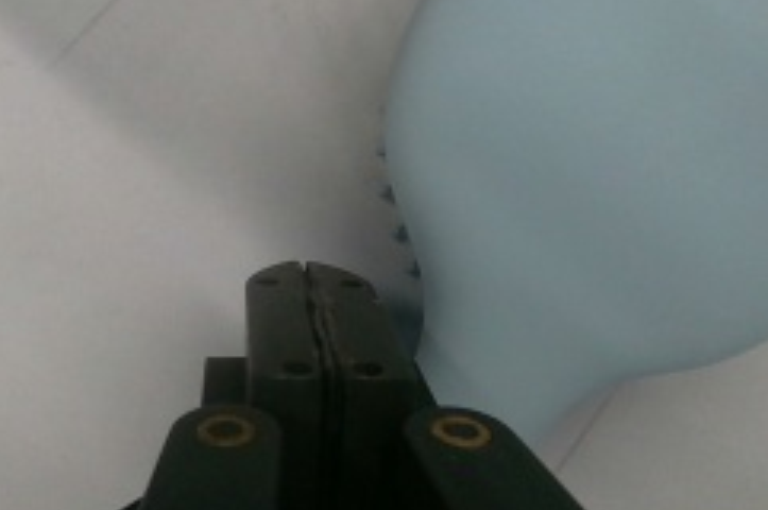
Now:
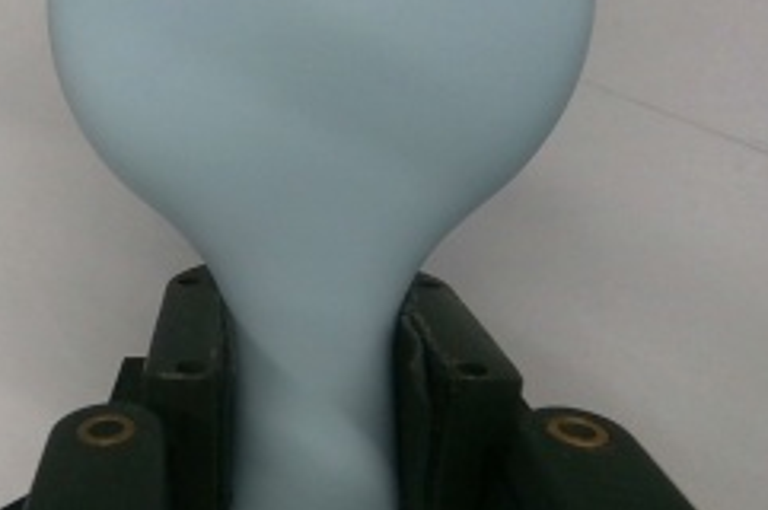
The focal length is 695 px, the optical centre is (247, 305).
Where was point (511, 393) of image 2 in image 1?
on the gripper
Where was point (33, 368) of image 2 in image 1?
out of view
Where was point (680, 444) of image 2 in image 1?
out of view
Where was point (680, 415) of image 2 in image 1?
out of view
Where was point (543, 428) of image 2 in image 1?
on the gripper
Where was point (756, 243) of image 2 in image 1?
out of view
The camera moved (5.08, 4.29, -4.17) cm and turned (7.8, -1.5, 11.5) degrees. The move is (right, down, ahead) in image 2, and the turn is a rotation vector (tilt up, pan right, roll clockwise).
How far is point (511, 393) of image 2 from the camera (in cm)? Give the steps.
In image 1: it moves with the camera, so can't triangulate
Depth ≈ 7.4 cm
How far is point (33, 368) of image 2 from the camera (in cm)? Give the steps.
In image 1: out of view, so can't triangulate
Depth ≈ 15.8 cm
